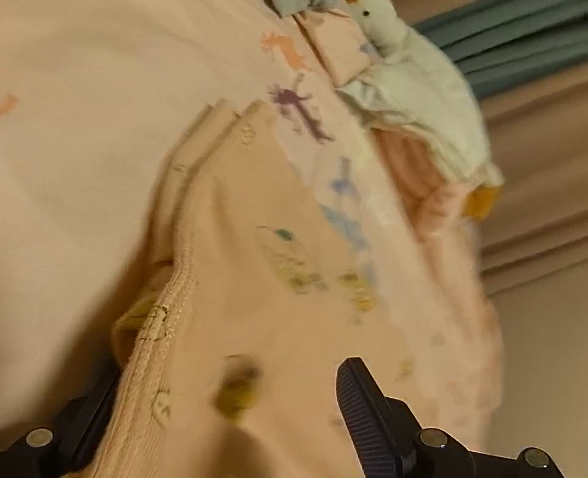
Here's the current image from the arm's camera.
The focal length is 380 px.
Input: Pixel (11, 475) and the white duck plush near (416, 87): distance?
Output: ~698 mm
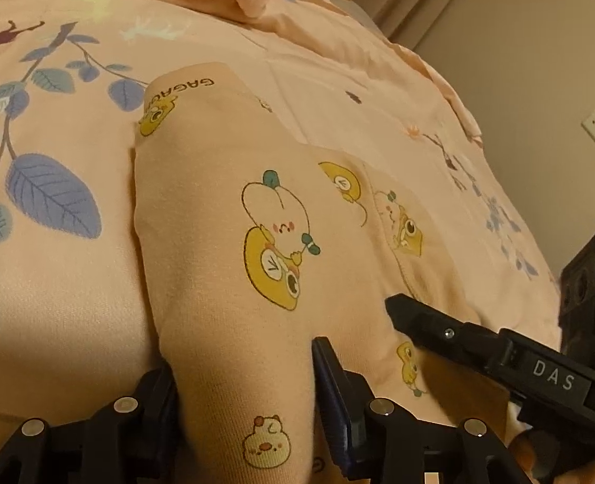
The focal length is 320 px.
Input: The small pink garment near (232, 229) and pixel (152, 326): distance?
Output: ~44 mm
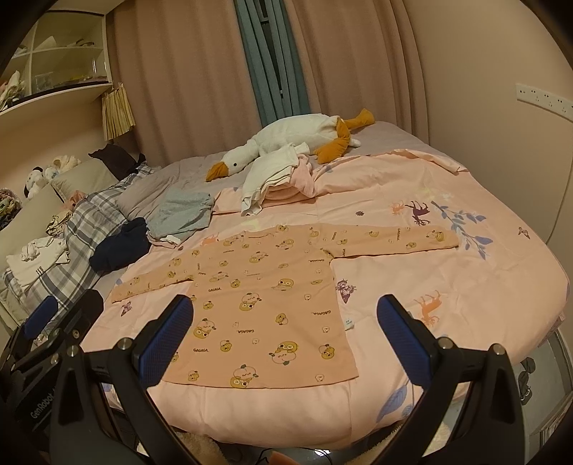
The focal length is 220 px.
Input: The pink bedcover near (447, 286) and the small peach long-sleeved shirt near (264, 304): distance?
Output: ~387 mm
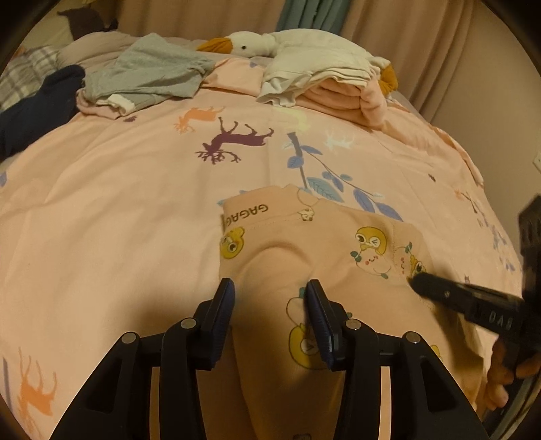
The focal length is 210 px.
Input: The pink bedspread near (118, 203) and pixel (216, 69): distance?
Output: ~412 mm
